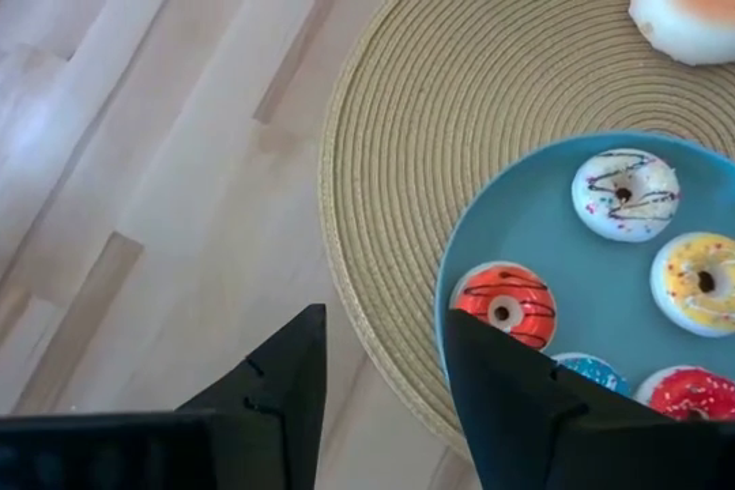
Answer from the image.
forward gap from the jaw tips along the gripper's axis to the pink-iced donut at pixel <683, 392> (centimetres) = 6.7
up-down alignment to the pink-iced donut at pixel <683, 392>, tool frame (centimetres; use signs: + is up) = -7.3
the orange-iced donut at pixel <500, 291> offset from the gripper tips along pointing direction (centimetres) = 9.3
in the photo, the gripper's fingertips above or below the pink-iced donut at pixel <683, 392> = above
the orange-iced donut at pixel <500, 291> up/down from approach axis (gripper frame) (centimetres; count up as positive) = -3.5
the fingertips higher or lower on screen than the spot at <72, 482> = higher
